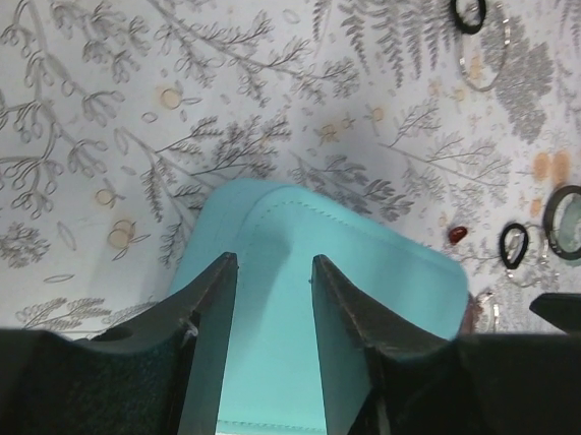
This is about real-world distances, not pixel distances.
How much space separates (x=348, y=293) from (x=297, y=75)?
15.2 centimetres

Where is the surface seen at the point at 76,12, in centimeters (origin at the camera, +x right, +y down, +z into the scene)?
(-8.7, -8.4, 15.7)

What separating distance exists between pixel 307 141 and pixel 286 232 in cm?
8.3

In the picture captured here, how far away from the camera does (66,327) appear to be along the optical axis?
0.172 metres

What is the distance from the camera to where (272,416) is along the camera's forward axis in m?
0.174

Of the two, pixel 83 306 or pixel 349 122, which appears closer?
pixel 83 306

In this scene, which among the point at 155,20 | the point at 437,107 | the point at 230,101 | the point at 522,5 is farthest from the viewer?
the point at 522,5

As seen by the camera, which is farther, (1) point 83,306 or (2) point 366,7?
(2) point 366,7

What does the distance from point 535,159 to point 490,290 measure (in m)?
0.131

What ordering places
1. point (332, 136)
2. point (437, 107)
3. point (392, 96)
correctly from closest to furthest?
point (332, 136)
point (392, 96)
point (437, 107)

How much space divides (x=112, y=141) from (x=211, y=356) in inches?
4.58

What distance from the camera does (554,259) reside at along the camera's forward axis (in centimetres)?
42.6

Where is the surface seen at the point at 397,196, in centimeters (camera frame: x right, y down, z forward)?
(7.4, -1.5, 27.7)

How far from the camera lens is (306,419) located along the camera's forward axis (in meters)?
0.180

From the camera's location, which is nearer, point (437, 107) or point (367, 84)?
point (367, 84)

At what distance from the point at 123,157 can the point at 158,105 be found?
0.029 metres

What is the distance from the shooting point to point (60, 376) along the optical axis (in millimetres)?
37

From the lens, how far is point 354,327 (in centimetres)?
8.1

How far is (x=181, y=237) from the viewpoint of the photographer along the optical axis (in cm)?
19.5

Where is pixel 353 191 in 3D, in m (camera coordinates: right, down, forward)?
(0.040, -0.017, 0.254)

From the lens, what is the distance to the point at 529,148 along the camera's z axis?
366 millimetres

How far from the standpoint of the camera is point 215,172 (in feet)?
0.657

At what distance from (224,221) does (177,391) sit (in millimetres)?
107
